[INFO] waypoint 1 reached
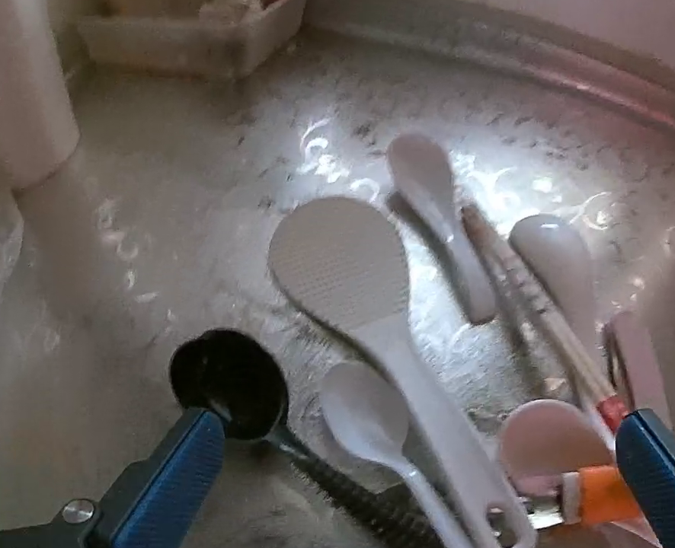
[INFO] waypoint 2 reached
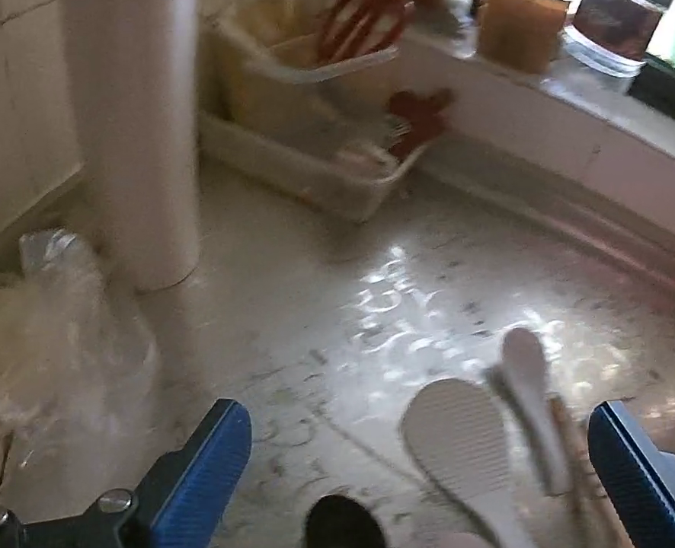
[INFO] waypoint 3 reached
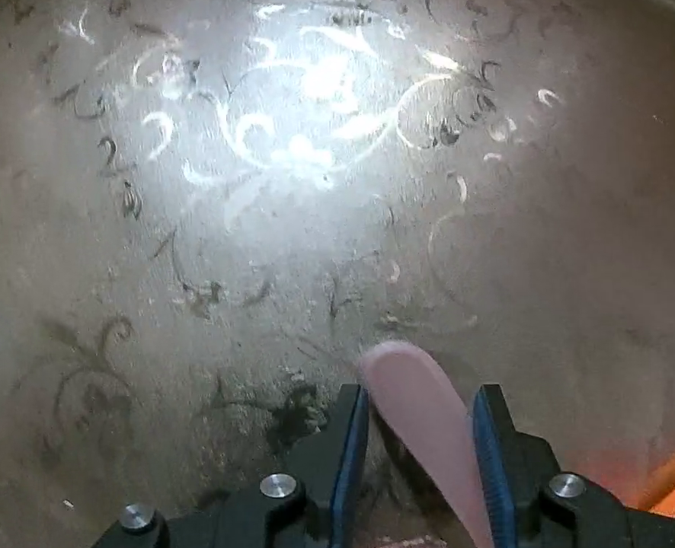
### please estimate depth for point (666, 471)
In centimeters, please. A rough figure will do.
13 cm

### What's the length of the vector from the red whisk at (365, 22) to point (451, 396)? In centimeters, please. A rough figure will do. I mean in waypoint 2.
30 cm

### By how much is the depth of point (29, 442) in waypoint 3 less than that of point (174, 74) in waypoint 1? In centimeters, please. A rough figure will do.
24 cm

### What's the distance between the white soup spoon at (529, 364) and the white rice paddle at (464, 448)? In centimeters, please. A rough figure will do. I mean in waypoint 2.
8 cm

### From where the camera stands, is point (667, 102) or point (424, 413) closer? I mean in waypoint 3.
point (424, 413)

